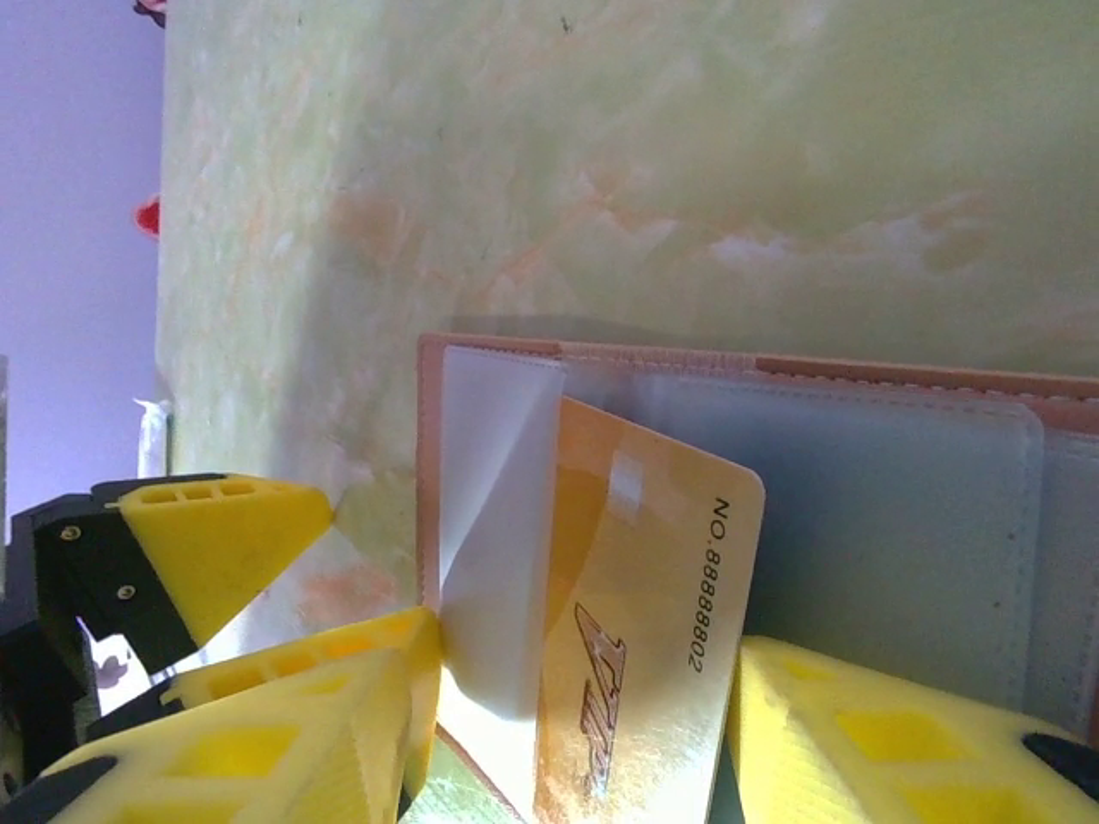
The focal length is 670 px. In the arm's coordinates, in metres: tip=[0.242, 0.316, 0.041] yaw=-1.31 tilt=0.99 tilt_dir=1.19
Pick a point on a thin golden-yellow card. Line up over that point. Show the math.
Thin golden-yellow card: at (658, 519)
Spot straight below the gripper: (649, 652)
Offset right in the image: about 0.003 m
Offset up in the image: about 0.021 m
Image right, in the arm's axes = (cos(yaw), sin(yaw)) = (cos(-1.31), sin(-1.31)) = (0.258, -0.966)
Image up, in the arm's axes = (-sin(yaw), cos(yaw)) = (0.966, 0.258)
Move = offset right * image right + offset up * image up = 0.003 * (0.258, -0.966) + 0.021 * (0.966, 0.258) = (0.021, 0.003) m
Goal = tip + move = (0.242, 0.316) + (0.021, 0.003) = (0.263, 0.319) m
Distance to move = sqrt(0.021^2 + 0.003^2) = 0.021 m
Lined up already (within 0.02 m)? 0.021 >= 0.02, so no
